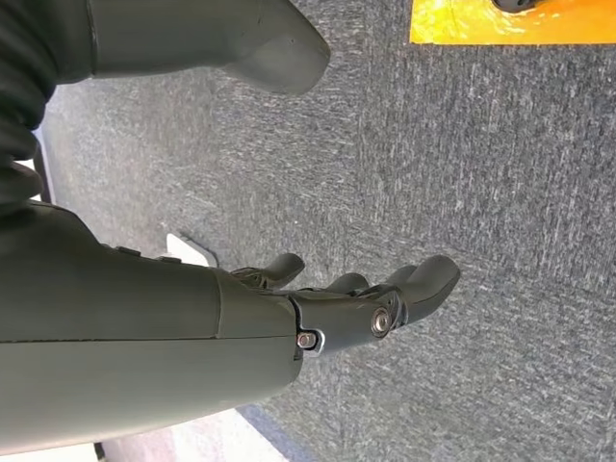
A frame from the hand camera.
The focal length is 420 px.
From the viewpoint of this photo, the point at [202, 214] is 119.5 centimeters away.
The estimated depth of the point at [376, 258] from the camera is 73.8 centimeters.
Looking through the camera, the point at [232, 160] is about 102.3 centimeters away.
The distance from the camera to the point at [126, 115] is 145.1 centimeters.
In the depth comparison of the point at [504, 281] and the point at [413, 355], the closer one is the point at [504, 281].
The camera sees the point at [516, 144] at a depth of 51.6 centimeters.
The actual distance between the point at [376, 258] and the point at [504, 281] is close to 23.3 centimeters.
